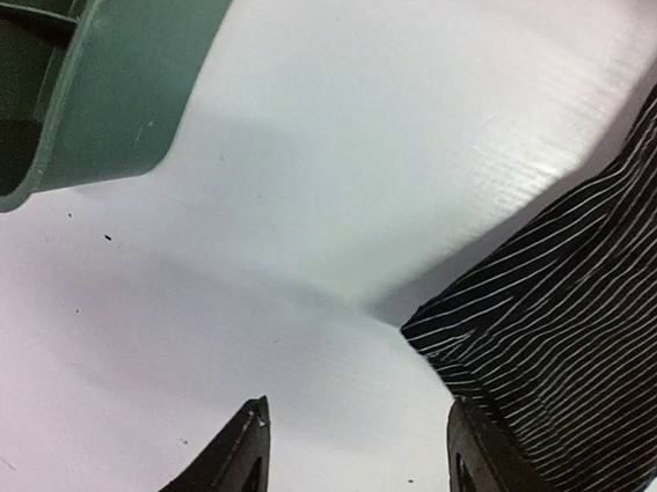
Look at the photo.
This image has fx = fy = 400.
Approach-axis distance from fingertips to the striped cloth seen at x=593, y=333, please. 1.9 inches
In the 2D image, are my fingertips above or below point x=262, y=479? Above
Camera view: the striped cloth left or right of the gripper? Right
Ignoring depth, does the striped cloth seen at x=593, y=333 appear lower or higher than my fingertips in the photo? Higher
